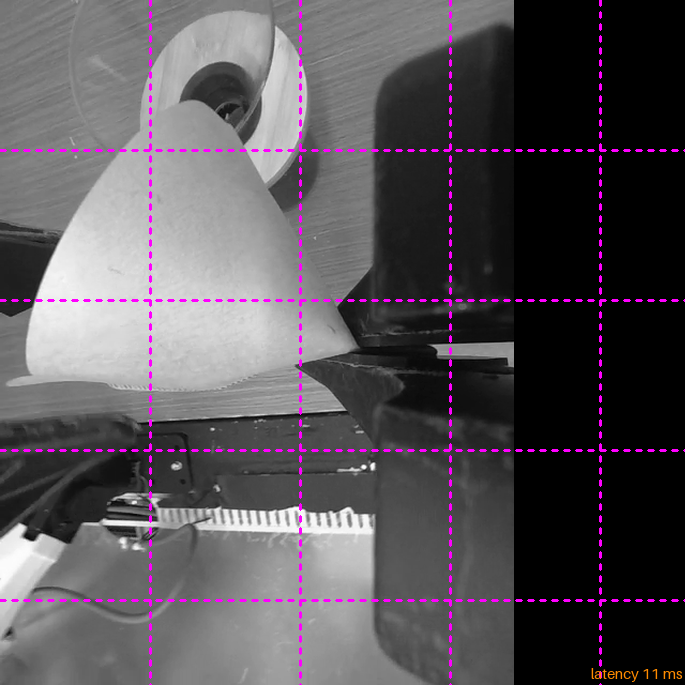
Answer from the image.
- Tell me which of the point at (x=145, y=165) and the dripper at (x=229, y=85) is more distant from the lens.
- the dripper at (x=229, y=85)
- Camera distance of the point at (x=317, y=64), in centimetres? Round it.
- 38 cm
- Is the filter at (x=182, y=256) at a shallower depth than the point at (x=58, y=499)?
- yep
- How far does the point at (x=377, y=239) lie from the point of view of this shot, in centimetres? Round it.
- 3 cm
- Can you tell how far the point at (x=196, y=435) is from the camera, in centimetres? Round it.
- 47 cm
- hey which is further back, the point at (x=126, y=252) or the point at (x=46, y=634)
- the point at (x=46, y=634)
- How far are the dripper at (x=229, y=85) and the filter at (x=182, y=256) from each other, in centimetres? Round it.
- 25 cm
